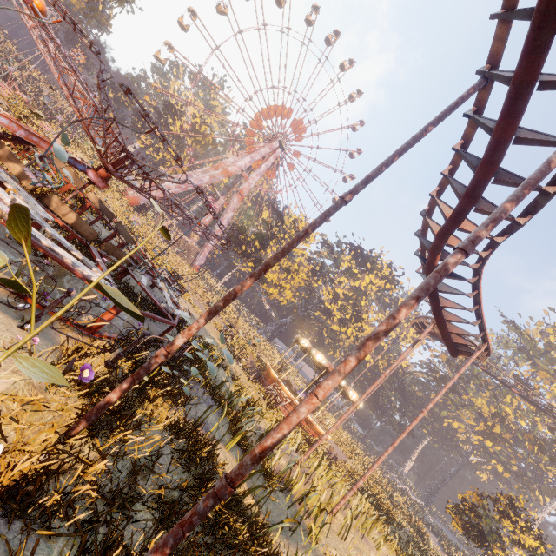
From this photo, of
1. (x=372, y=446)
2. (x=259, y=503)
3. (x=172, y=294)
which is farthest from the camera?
(x=372, y=446)

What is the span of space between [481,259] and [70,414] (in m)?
10.7

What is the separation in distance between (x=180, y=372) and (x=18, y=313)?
4940 millimetres

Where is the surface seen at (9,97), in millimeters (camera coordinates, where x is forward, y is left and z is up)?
(21938, 21218, 14225)

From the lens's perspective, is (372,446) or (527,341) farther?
(372,446)

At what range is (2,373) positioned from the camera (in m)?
3.59

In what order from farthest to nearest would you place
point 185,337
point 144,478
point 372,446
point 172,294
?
point 372,446 > point 172,294 > point 144,478 > point 185,337

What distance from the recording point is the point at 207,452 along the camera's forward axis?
6.39 m

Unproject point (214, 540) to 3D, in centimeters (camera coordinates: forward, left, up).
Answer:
(490, 113, -463)

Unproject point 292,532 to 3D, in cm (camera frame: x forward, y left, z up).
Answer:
(752, -39, -690)

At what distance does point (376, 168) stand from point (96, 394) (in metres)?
6.39

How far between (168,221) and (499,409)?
188 ft

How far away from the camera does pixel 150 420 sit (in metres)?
5.88

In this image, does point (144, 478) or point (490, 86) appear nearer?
point (144, 478)

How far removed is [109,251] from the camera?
8727 millimetres

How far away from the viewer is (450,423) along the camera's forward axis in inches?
2328

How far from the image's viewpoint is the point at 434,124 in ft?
17.3

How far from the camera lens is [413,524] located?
24.8 m

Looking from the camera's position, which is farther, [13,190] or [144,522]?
[13,190]

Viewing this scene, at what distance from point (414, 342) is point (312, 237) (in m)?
30.2

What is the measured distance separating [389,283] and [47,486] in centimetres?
5731

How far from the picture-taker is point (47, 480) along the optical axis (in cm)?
308

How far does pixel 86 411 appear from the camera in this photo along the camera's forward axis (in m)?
4.31
